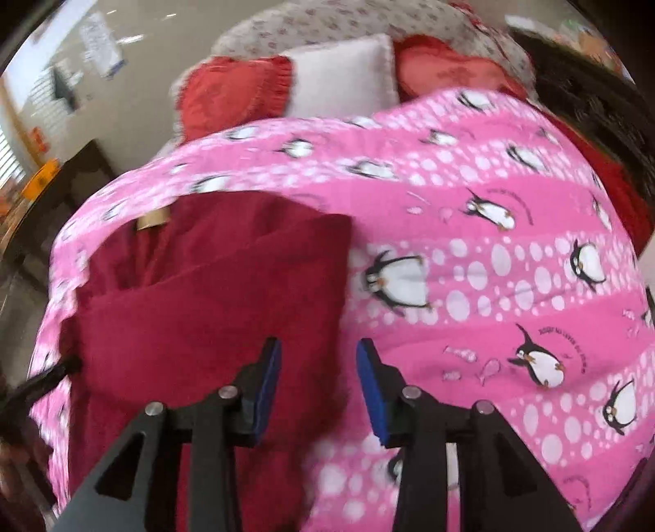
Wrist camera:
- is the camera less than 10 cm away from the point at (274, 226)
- No.
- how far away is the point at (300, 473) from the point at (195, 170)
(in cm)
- 36.2 cm.
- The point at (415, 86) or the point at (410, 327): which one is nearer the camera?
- The point at (410, 327).
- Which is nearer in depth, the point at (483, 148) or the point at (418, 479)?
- The point at (418, 479).
